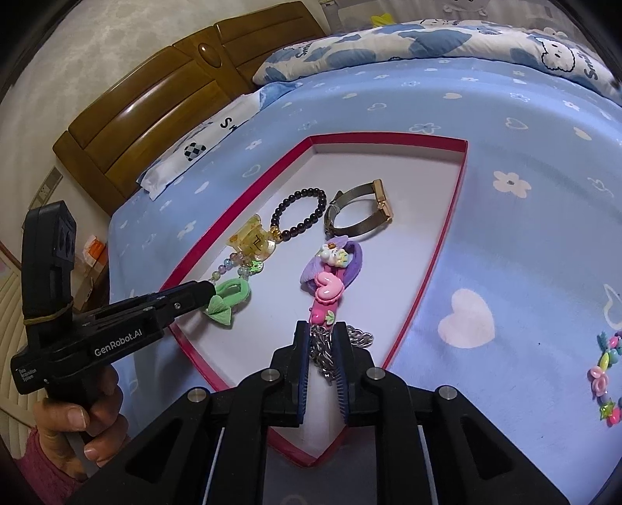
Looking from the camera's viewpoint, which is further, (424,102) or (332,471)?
(424,102)

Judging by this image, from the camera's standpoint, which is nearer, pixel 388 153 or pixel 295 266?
pixel 295 266

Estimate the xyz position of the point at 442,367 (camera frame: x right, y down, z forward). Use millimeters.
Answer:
(70, 56, 110)

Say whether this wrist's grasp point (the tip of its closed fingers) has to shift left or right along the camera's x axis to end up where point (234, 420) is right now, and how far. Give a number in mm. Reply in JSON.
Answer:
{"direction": "left", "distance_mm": 24}

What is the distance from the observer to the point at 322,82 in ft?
2.140

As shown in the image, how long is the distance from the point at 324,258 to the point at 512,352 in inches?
5.36

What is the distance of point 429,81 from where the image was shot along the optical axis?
36.4 cm

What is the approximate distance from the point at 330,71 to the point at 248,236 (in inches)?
37.69

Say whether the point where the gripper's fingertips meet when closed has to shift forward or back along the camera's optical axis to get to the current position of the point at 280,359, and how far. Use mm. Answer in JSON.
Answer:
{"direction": "back", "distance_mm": 41}

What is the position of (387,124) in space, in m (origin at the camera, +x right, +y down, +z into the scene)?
(0.107, -0.213, 0.301)

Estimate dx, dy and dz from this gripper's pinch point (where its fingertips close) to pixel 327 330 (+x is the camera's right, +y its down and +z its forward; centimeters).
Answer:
(0.6, 0.1, 0.9)

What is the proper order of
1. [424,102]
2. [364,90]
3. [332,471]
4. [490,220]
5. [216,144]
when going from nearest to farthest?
[332,471] → [490,220] → [424,102] → [364,90] → [216,144]

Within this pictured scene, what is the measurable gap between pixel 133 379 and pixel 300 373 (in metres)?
0.261

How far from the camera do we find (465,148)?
0.181 metres

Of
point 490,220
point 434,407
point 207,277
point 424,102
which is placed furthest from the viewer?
point 424,102

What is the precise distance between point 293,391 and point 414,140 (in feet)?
0.846

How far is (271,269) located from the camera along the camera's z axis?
206 mm

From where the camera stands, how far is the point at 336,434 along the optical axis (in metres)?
0.108

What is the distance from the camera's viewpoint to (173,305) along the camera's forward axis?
14.1 cm

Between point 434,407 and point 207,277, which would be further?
point 207,277

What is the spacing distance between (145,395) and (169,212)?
1.289 feet

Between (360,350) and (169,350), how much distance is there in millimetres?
194

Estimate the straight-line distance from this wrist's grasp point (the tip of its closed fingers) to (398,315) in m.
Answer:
0.051

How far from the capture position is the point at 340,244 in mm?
174

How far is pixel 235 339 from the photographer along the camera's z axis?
0.173 meters

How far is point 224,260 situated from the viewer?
0.240 meters

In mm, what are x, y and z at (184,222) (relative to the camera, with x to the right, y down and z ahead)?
(-223, -75, 360)
